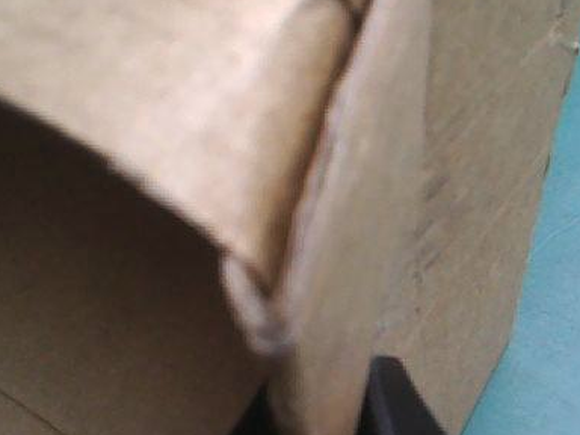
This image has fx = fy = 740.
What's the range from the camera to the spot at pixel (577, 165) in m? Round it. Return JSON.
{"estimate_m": 0.27}

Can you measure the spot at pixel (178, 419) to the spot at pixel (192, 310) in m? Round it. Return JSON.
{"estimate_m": 0.03}

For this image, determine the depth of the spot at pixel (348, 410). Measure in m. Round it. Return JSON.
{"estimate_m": 0.10}

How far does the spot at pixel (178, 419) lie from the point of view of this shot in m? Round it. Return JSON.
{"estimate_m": 0.23}

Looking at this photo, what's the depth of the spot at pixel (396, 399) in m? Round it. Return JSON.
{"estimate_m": 0.10}

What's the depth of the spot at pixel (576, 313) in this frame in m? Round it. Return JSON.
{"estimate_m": 0.24}

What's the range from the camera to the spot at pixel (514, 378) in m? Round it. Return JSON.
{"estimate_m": 0.23}

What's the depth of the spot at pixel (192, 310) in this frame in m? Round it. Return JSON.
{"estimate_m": 0.24}

